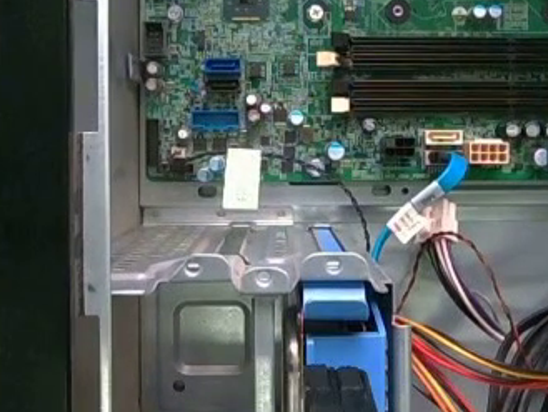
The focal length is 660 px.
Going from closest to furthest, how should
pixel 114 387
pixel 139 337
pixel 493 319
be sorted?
pixel 114 387, pixel 493 319, pixel 139 337

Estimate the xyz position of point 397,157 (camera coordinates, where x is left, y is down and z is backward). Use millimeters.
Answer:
(-58, -23, -306)

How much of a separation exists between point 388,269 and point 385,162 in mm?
53

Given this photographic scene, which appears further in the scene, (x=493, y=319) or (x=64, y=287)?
(x=493, y=319)

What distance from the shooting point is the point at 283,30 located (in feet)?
0.994

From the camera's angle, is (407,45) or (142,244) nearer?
(142,244)

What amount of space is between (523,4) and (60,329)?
25.4cm

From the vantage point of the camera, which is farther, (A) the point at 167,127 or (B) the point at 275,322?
(A) the point at 167,127

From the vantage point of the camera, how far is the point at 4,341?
0.158 m

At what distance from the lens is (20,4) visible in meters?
0.151

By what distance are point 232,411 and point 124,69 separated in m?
0.173

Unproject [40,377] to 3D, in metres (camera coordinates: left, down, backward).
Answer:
(0.054, 0.039, -0.158)

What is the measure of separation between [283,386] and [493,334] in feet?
0.475

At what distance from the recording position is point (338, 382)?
0.501 feet

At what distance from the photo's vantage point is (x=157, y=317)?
13.03 inches

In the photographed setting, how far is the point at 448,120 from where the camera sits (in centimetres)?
30.6

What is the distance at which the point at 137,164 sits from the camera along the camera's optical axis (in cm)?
30.5

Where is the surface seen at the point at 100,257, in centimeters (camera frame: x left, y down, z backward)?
(4.2, 1.2, -16.3)

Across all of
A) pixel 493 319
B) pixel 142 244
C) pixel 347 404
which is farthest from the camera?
pixel 493 319

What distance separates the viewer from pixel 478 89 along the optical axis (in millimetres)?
300

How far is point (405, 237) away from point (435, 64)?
92 mm

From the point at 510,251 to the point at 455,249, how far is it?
29 mm

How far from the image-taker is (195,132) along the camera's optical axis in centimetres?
30.6
